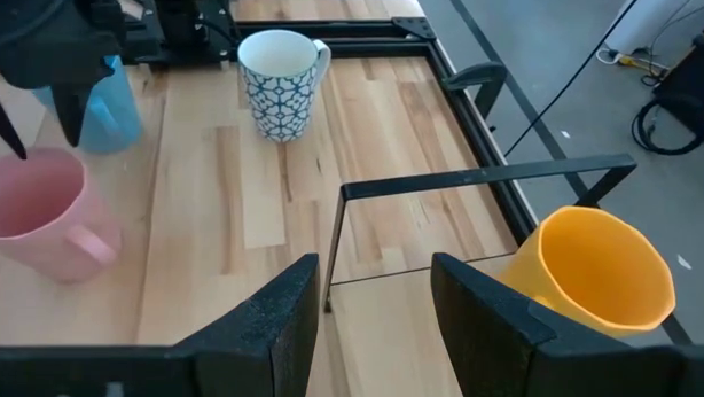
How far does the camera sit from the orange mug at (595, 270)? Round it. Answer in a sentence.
The camera is separated from the orange mug at (595, 270) by 0.28m.
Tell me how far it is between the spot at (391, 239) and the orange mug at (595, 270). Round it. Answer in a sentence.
A string stretched from the spot at (391, 239) to the orange mug at (595, 270) would measure 0.19m.
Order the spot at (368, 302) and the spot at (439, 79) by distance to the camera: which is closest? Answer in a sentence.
Between the spot at (368, 302) and the spot at (439, 79), the one more in the foreground is the spot at (368, 302).
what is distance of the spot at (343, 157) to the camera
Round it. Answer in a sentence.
The distance between the lens and the spot at (343, 157) is 0.46m.
